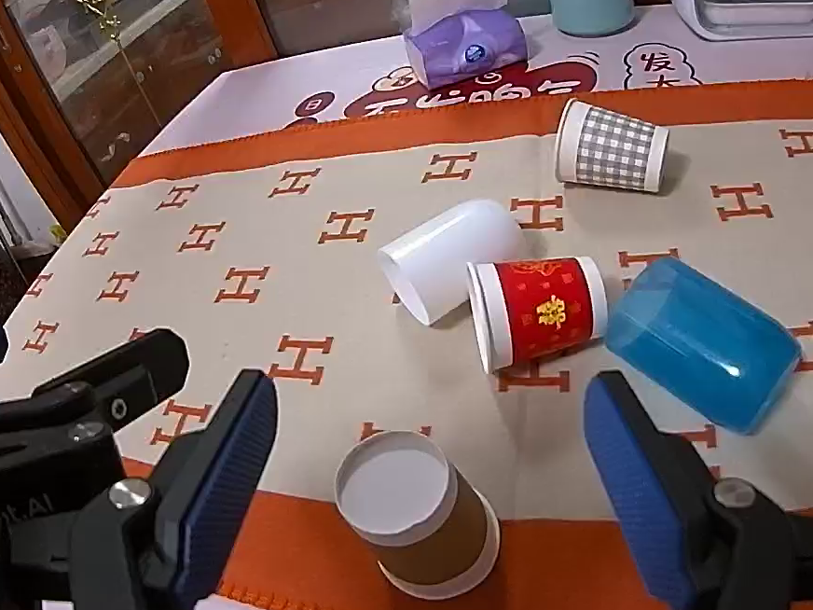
Using the white cup at column 425, row 262 as the origin, is the brown paper cup at column 430, row 532 up or down along the image's vertical axis?
=> down
Does the brown paper cup at column 430, row 532 have to move farther from or closer to the camera to get to the red cup at column 533, row 309?
=> farther
Is the red cup at column 533, row 309 narrow enough for a parallel gripper with a 0.03m stroke? Yes or no?
=> no
